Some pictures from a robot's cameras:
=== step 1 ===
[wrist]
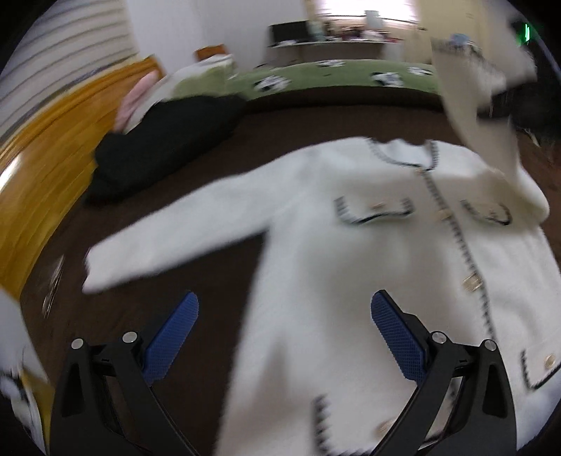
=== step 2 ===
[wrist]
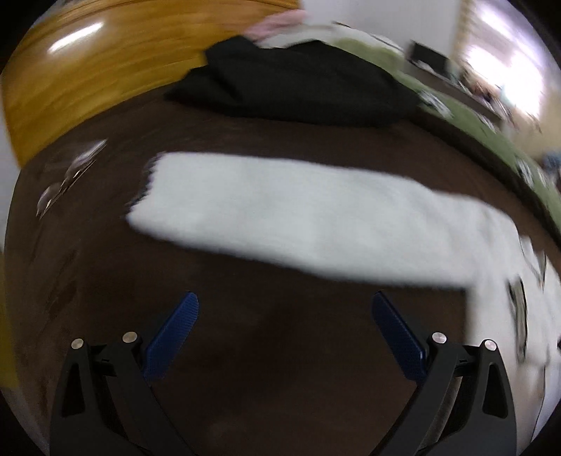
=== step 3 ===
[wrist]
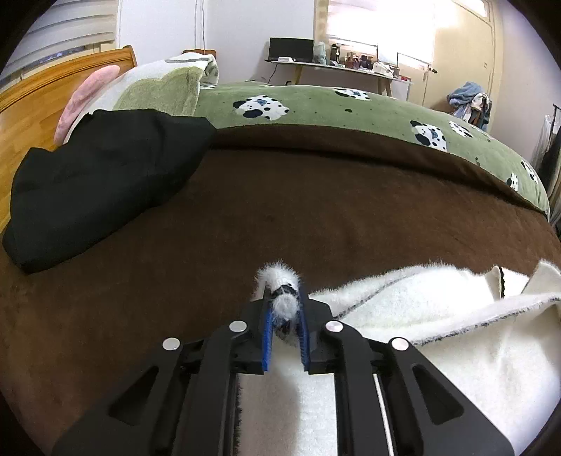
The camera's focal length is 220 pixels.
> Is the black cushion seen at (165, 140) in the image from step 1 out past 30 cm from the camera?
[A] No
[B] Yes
B
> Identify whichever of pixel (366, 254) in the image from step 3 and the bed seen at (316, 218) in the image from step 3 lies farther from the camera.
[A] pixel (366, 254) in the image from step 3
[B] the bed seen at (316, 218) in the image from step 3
B
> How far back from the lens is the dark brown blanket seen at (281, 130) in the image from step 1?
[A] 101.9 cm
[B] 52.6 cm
B
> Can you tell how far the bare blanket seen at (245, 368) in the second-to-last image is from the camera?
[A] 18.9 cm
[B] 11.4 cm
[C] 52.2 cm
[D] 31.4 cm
B
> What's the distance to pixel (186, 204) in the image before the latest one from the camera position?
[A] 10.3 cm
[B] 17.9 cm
B
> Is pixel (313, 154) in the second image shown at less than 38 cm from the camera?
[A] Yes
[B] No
A
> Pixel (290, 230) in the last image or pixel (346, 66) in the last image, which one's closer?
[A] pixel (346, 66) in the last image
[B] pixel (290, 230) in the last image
B
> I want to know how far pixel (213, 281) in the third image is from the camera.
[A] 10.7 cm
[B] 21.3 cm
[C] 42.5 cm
B
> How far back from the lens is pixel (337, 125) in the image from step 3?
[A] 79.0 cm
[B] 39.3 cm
B
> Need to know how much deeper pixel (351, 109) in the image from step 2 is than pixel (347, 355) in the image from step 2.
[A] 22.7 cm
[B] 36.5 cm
A
